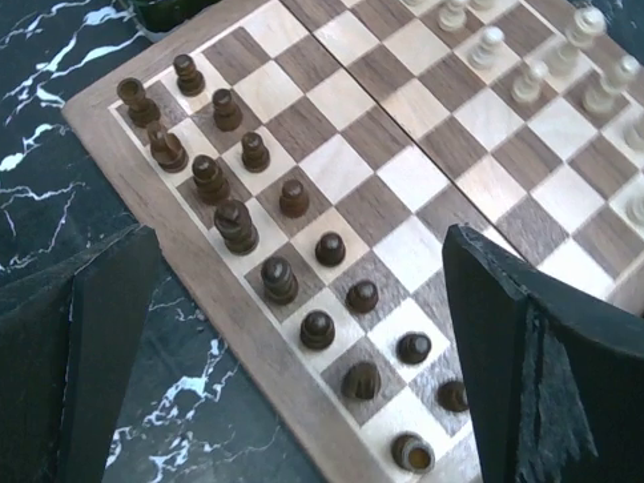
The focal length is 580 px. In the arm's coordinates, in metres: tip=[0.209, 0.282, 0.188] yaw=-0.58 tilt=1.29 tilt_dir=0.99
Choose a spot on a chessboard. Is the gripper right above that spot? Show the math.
Chessboard: at (414, 100)
Going straight down, the gripper lands at: (302, 317)
Error right in the picture ≈ 0.063 m
Error up in the picture ≈ 0.126 m
Picture right, in the arm's axes = (cos(yaw), sin(yaw)) = (cos(-0.58), sin(-0.58)) = (0.836, -0.548)
Picture up, in the arm's axes = (-sin(yaw), cos(yaw)) = (0.548, 0.836)
Move = error right · picture right + error up · picture up = 0.063 · (0.836, -0.548) + 0.126 · (0.548, 0.836) = (0.122, 0.071) m
Goal = tip + move = (0.209, 0.282) + (0.122, 0.071) = (0.331, 0.353) m
Distance to move = √(0.122² + 0.071²) = 0.141 m
Lined up (within 0.02 m)? 0.141 ≥ 0.02, so no
